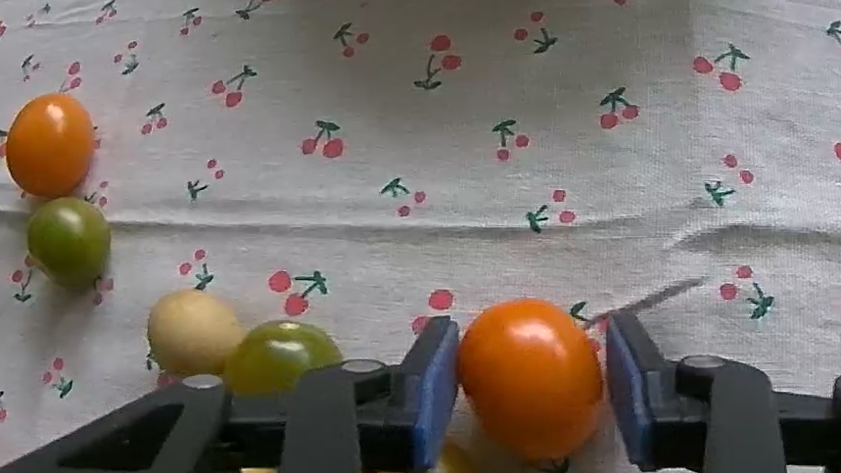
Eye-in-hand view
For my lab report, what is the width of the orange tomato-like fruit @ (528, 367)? about 1.0 in
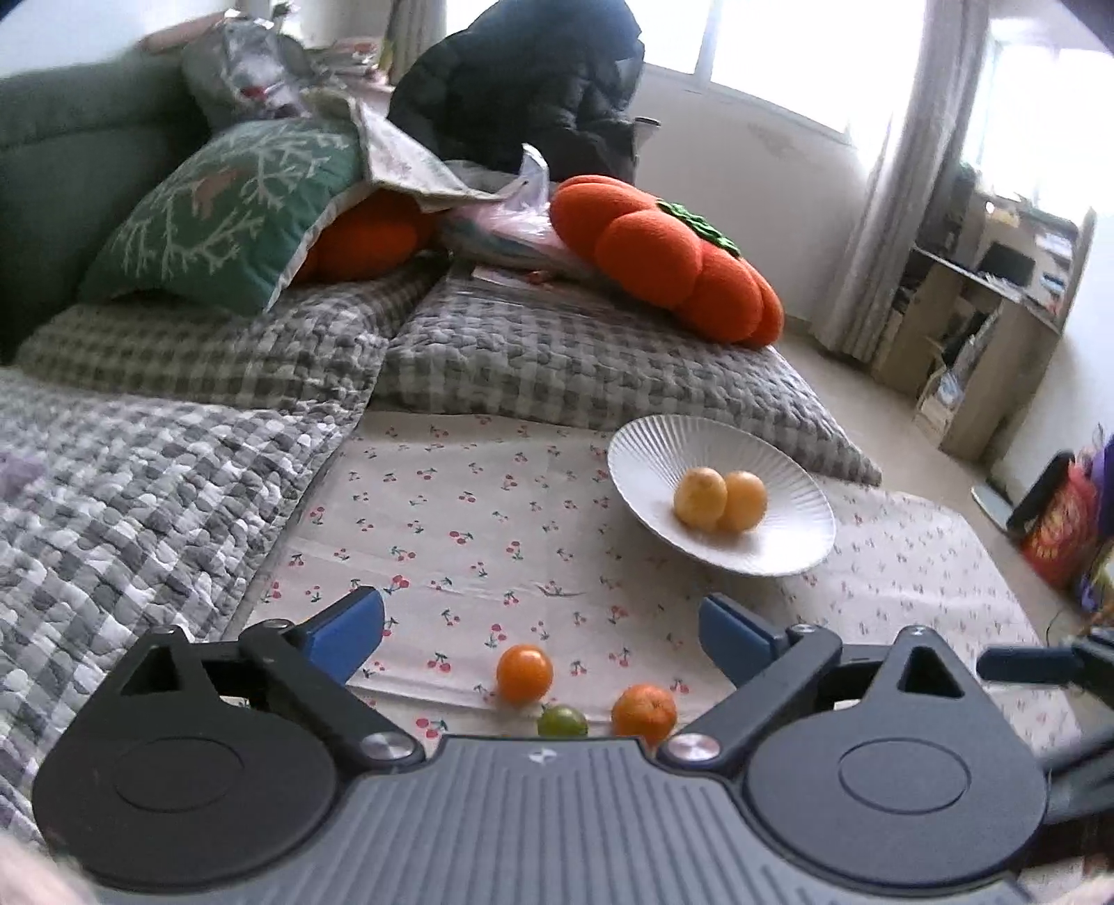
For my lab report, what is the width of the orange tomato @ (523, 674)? about 1.3 in
